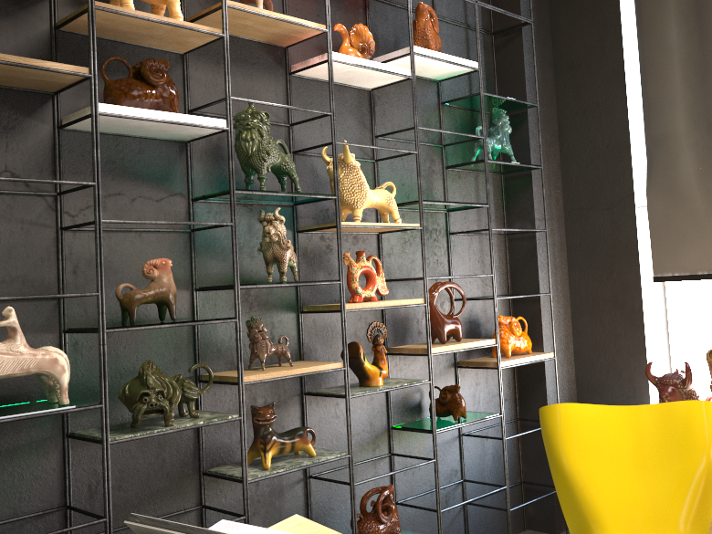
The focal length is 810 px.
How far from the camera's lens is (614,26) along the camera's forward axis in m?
4.26

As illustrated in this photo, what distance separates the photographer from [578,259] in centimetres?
446

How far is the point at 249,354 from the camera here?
3.20 metres

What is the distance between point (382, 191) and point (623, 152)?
154 centimetres

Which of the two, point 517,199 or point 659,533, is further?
point 517,199

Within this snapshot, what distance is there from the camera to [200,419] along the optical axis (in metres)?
2.78

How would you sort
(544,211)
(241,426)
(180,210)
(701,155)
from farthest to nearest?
1. (544,211)
2. (701,155)
3. (180,210)
4. (241,426)

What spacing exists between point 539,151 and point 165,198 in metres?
2.13

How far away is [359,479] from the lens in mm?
3566

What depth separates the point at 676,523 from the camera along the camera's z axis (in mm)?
2747

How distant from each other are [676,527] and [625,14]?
2754 millimetres

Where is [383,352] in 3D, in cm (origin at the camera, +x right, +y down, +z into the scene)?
(12, 37, 347)

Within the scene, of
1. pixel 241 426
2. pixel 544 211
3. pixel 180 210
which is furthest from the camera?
pixel 544 211

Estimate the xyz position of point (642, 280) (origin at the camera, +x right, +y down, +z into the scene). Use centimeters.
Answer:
(151, 7, 420)

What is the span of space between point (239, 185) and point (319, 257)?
0.50 m

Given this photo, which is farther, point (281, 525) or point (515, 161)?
point (515, 161)

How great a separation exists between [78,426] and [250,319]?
2.29ft

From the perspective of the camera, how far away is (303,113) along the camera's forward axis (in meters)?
3.46

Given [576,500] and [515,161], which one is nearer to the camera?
[576,500]

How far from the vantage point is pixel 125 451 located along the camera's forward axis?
2825mm

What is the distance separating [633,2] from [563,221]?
1272mm

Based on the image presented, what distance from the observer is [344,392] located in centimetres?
329

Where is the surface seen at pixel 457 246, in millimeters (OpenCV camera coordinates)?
(525, -108, 4133)
